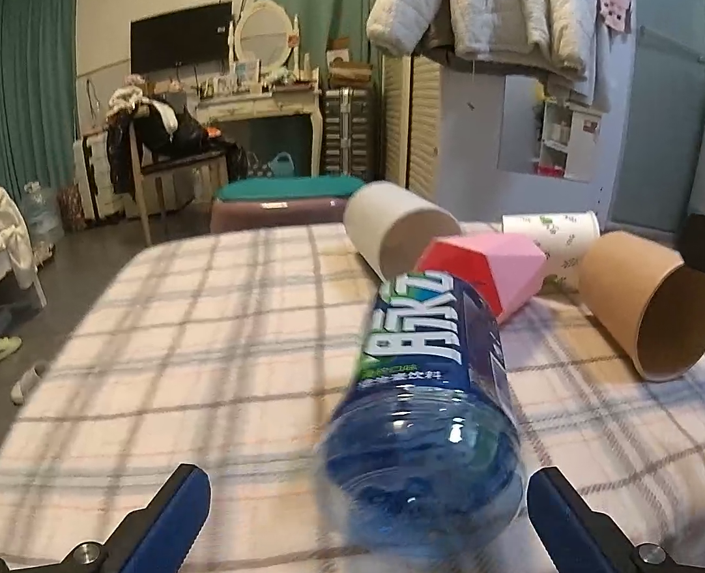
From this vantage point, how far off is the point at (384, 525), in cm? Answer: 11.3 cm, roughly.
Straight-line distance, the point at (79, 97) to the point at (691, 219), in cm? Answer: Close to 346.1 cm.
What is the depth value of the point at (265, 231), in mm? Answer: The depth is 434 mm.
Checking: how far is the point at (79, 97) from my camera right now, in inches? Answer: It's roughly 90.9 in from the lens.
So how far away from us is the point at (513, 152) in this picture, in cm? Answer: Maybe 120.5 cm.
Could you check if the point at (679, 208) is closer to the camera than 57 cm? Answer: nope
